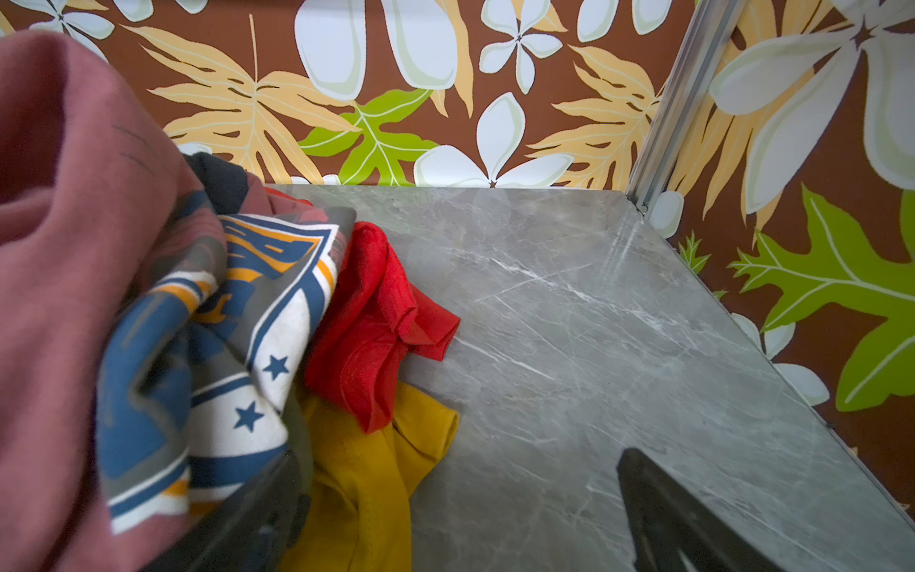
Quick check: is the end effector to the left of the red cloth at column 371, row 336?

no

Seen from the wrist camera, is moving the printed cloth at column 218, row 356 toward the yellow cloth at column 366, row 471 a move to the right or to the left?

right

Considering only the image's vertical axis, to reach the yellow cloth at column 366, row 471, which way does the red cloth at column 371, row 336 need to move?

down

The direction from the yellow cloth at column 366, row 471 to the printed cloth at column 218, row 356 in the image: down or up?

up

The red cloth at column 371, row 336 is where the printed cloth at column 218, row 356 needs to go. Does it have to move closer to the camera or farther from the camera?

farther

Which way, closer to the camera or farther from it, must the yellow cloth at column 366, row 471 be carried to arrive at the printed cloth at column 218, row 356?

closer

